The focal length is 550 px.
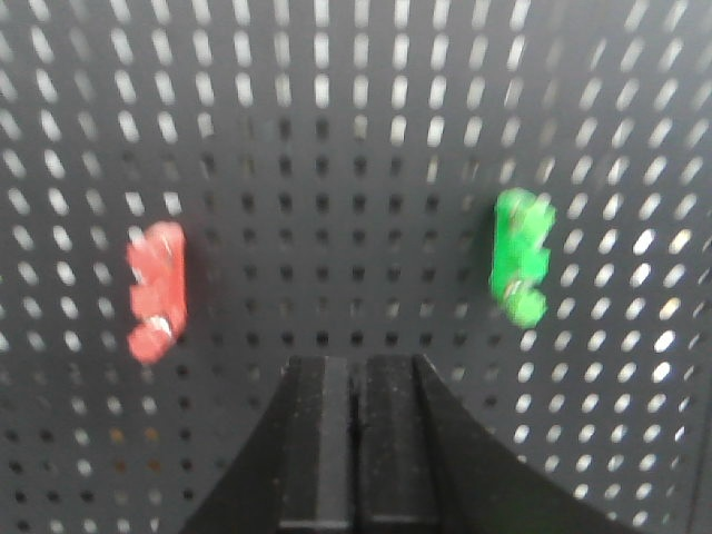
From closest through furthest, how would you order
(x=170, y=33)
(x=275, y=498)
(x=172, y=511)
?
1. (x=275, y=498)
2. (x=170, y=33)
3. (x=172, y=511)

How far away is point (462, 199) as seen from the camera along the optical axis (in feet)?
0.800

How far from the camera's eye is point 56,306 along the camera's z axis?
9.81 inches

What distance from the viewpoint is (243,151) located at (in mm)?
238

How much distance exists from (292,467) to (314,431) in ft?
0.036

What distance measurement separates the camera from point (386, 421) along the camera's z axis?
94 millimetres

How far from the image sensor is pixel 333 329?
0.256m

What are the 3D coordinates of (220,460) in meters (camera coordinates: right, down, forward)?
(-0.065, 0.102, 0.270)

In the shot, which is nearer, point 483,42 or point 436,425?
point 436,425

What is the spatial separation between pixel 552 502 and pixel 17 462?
0.930ft

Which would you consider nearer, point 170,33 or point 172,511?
point 170,33

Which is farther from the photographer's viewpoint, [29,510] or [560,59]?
[29,510]

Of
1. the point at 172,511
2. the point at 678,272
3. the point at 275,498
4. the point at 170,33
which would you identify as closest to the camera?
the point at 275,498

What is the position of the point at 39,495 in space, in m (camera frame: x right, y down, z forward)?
(-0.154, 0.120, 0.272)

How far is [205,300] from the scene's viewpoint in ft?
0.825

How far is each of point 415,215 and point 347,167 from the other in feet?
0.121

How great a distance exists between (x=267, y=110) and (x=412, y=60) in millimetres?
64

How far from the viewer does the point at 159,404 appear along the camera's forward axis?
262 mm

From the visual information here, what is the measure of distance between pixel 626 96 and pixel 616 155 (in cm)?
2.5

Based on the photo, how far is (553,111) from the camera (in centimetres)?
23.6

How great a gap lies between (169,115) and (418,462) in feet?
0.638

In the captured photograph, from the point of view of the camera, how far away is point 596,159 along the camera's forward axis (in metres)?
0.240

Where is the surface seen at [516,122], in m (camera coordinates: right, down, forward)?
(0.070, -0.055, 0.237)
